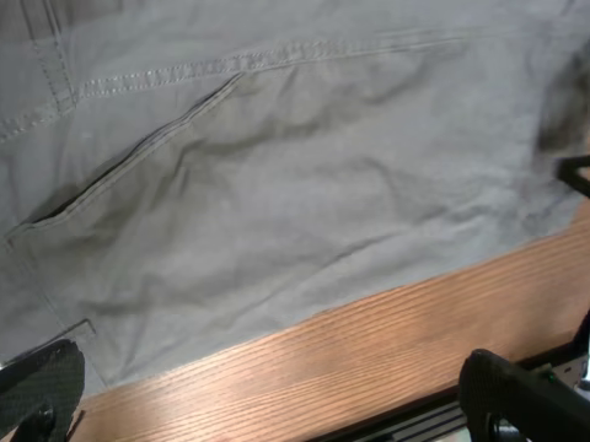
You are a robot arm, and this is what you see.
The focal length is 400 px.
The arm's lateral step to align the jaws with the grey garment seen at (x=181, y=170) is 2 inches to the left.
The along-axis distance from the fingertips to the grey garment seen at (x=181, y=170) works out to 7 inches.
